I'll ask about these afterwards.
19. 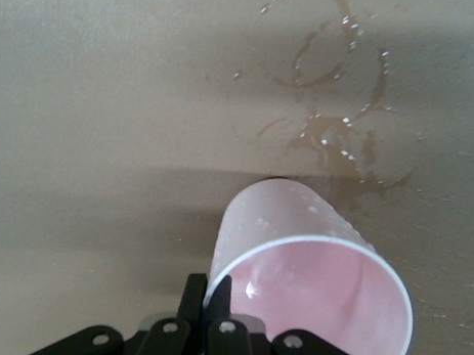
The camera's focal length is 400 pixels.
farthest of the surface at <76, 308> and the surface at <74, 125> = surface at <76, 308>
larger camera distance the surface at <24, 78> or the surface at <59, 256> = surface at <59, 256>
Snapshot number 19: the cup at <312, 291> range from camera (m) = 0.20
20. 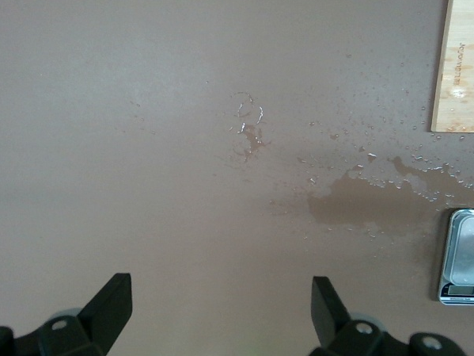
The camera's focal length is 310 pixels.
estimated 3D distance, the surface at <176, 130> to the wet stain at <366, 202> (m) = 0.39
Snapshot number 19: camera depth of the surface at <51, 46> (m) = 0.19
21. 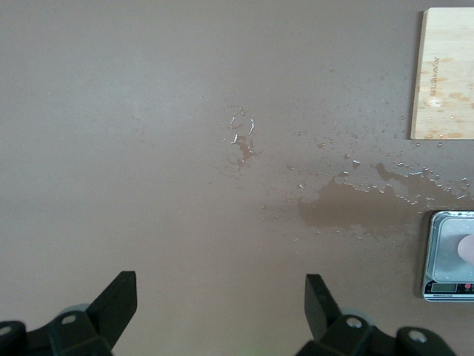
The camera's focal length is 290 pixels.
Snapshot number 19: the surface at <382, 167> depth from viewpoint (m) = 0.20
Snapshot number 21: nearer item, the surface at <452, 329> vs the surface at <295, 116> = surface at <295, 116>
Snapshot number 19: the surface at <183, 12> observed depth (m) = 0.18
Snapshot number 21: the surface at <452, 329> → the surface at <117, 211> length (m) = 0.80
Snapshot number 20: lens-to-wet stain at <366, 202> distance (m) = 0.60
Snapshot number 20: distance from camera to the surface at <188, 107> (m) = 0.56
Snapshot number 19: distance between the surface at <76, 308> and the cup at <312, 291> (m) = 0.14
